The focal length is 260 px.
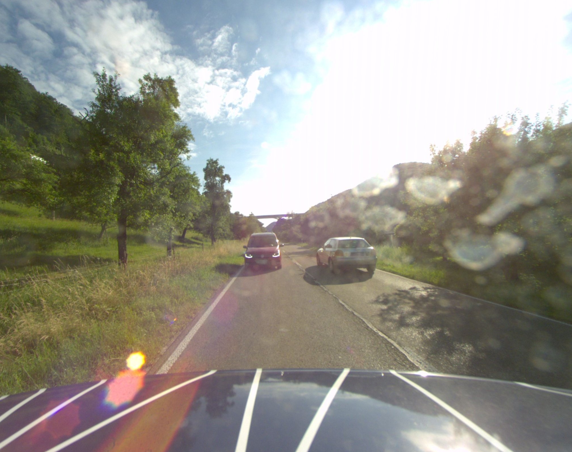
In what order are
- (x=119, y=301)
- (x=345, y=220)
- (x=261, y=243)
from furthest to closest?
1. (x=345, y=220)
2. (x=261, y=243)
3. (x=119, y=301)

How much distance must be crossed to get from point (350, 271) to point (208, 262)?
23.7 ft

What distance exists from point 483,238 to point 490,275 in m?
6.19

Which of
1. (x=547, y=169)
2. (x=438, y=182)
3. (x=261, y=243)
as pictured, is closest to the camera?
(x=547, y=169)

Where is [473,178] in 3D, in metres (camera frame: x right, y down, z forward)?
(6.14, -1.53, 9.41)

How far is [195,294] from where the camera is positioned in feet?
23.6

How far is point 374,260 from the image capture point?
8420 mm

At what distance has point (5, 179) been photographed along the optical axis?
1424 cm

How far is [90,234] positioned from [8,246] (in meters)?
7.19

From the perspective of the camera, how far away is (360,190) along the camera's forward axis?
3020 centimetres

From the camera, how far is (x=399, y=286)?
8244mm

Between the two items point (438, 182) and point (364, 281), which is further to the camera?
point (438, 182)

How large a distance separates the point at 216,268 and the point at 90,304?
23.1 feet

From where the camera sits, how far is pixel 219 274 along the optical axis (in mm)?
10764

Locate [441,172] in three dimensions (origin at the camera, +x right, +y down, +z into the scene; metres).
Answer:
(6.25, -2.14, 11.48)

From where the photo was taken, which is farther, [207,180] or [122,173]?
[207,180]

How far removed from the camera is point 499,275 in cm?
1338

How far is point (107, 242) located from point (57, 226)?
16.7ft

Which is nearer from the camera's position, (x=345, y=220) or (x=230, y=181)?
(x=230, y=181)

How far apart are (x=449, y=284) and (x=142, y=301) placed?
8.22 meters

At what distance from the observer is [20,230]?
1337 centimetres

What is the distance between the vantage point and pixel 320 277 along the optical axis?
33.7 feet

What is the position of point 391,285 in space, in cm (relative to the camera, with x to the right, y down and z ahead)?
(318, 187, 832)
